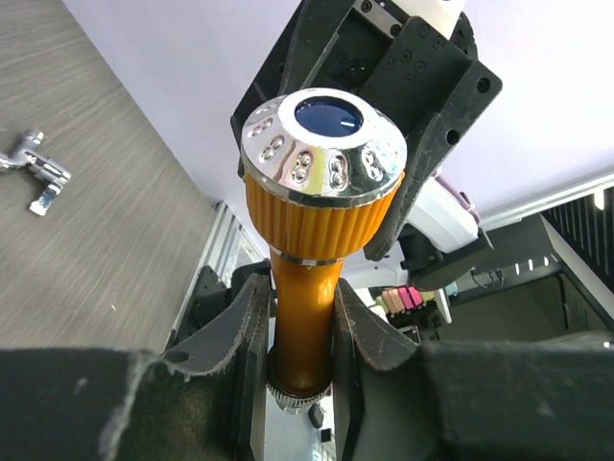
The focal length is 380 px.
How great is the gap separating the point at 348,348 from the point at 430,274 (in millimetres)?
463

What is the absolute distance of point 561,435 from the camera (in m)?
0.029

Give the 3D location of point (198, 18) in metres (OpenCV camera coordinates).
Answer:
(-0.182, -0.355, 0.619)

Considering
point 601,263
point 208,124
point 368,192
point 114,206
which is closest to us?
point 368,192

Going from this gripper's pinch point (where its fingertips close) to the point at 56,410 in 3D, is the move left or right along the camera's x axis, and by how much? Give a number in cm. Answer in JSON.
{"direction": "left", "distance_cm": 1.7}

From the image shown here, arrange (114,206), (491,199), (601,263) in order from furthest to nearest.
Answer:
(601,263) → (491,199) → (114,206)

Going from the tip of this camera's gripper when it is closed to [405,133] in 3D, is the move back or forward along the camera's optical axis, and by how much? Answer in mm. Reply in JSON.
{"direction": "forward", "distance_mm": 64}

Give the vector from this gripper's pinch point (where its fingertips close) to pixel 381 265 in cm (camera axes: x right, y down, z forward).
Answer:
(10.7, 2.8, 38.2)

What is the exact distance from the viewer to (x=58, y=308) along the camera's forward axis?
39.3 cm

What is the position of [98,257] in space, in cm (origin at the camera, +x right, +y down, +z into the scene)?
(-26.1, 3.1, 46.6)

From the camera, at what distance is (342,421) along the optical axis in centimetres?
8.9

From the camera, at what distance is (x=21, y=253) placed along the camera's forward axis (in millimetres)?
379

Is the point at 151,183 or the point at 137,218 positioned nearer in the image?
the point at 137,218

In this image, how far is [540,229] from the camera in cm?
95.3

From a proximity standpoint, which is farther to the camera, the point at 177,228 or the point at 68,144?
the point at 177,228

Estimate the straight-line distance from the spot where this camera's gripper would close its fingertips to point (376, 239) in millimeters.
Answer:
40

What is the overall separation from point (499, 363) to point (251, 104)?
0.200 m

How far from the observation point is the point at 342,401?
0.091 meters

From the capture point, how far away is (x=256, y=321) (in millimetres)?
100

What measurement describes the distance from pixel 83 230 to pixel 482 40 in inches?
26.62

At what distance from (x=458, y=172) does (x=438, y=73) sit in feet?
2.107

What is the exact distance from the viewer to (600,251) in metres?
3.399

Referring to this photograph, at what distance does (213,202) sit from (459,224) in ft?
1.826

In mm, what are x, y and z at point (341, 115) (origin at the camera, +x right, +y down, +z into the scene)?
(8, -28, 90)

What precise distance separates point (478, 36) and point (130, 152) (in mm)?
605

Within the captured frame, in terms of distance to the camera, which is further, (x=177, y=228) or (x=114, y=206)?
(x=177, y=228)

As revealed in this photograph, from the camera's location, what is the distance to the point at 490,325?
470.3 cm
